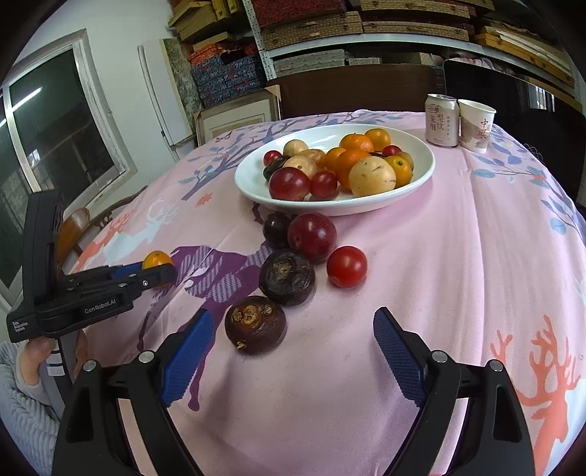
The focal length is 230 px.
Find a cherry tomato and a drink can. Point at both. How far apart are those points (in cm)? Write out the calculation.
Cherry tomato: at (347, 266), depth ≈ 15.0 cm
Drink can: at (442, 111), depth ≈ 25.5 cm
Gap across the image ≈ 31.2 cm
Depth gap = 25.5 - 15.0 = 10.5 cm
Total distance = √(gap across the image² + depth gap²) = √(31.2² + 10.5²) = 32.9 cm
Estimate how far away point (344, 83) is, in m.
0.88
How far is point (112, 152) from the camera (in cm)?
93.4
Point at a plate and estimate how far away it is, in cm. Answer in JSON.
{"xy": [324, 137], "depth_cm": 35.1}
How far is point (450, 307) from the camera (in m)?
0.12
